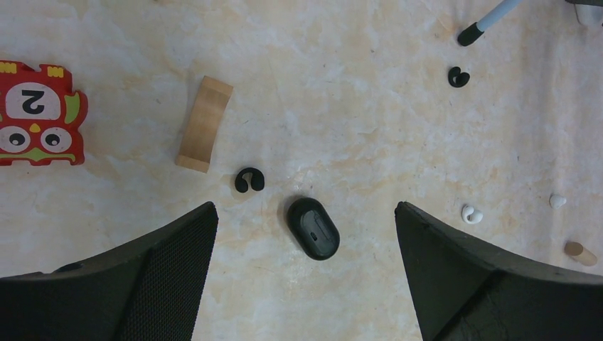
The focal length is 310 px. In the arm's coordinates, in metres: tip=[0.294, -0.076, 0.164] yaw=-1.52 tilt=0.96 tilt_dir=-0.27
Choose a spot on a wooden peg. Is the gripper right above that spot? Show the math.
Wooden peg: pixel (193, 158)
Spot straight below the gripper: (240, 194)
Offset right in the image ≈ -0.043 m
Offset up in the image ≈ 0.031 m
Image right, in the arm's axes = (cos(yaw), sin(yaw)) = (cos(-1.52), sin(-1.52)) = (0.051, -0.999)
Image up, in the arm's axes = (-sin(yaw), cos(yaw)) = (0.999, 0.051)
Move = offset right × image right + offset up × image up = -0.043 × (0.051, -0.999) + 0.031 × (0.999, 0.051) = (0.029, 0.045) m
Target = tip + move = (0.294, -0.076) + (0.029, 0.045) = (0.323, -0.031) m
Length of the move = √(0.029² + 0.045²) = 0.054 m
Lined up (within 0.02 m)? 0.054 ≥ 0.02, so no
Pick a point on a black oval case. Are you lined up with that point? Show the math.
Black oval case: pixel (313, 227)
Spot straight below the gripper: (240, 194)
Offset right in the image ≈ 0.064 m
Offset up in the image ≈ -0.030 m
Image right, in the arm's axes = (cos(yaw), sin(yaw)) = (cos(-1.52), sin(-1.52)) = (0.051, -0.999)
Image up, in the arm's axes = (-sin(yaw), cos(yaw)) = (0.999, 0.051)
Move = offset right × image right + offset up × image up = 0.064 × (0.051, -0.999) + (-0.030) × (0.999, 0.051) = (-0.027, -0.065) m
Target = tip + move = (0.294, -0.076) + (-0.027, -0.065) = (0.267, -0.141) m
Length of the move = √((-0.027)² + (-0.065)²) = 0.070 m
Lined up (within 0.02 m)? 0.070 ≥ 0.02, so no
